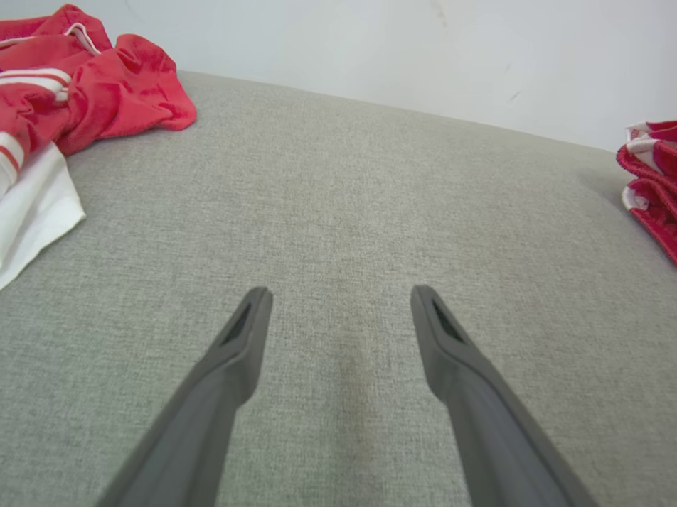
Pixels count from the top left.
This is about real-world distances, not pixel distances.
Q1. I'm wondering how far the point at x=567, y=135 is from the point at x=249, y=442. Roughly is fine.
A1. 28 inches

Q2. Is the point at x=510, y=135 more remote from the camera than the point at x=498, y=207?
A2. yes

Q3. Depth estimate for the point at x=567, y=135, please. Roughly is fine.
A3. 25 inches

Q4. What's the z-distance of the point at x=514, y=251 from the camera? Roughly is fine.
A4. 8 inches

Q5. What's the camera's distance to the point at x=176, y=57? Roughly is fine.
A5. 21 inches

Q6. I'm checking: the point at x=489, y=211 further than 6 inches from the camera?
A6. yes

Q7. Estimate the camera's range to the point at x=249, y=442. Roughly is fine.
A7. 5 inches

